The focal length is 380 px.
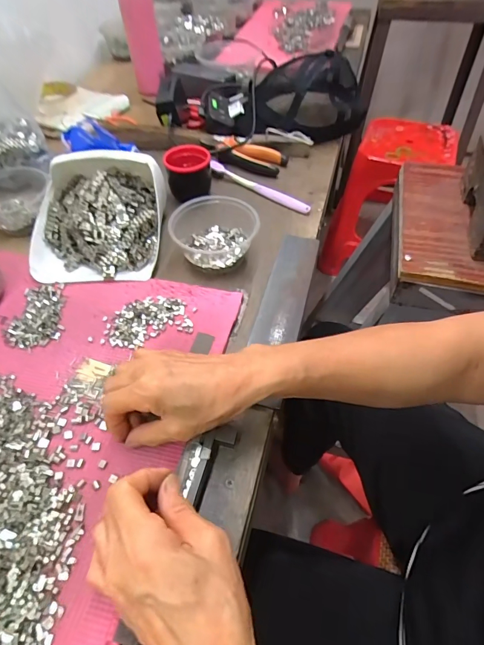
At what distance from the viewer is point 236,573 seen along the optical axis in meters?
0.22

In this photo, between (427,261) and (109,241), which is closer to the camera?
(109,241)

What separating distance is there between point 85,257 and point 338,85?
57.4cm

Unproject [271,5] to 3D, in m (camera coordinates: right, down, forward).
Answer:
(0.086, -0.914, 1.102)

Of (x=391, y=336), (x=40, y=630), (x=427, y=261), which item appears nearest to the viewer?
(x=40, y=630)

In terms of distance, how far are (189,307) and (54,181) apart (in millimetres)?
263

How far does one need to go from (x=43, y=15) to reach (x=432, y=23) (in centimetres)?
123.8

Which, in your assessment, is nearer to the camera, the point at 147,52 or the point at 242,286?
the point at 242,286

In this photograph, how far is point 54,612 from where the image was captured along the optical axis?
0.848 ft

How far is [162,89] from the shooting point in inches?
24.74

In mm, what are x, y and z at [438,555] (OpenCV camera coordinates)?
(186, 219, 360)

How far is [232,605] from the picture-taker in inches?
7.98

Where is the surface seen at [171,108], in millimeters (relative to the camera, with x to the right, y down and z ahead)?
(-119, -361, 642)

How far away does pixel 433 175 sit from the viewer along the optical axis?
66.3 cm

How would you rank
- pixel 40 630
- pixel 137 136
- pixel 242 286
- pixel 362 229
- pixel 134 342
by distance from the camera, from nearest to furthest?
pixel 40 630 → pixel 134 342 → pixel 242 286 → pixel 137 136 → pixel 362 229

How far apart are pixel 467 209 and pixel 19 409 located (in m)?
0.66

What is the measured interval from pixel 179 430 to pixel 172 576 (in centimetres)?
10.6

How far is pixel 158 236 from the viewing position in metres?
0.49

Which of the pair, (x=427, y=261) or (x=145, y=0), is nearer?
(x=427, y=261)

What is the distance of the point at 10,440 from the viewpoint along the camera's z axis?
0.33 meters

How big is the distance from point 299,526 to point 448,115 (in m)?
1.72

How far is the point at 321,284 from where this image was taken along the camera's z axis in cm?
143.0

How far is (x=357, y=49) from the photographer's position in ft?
3.48
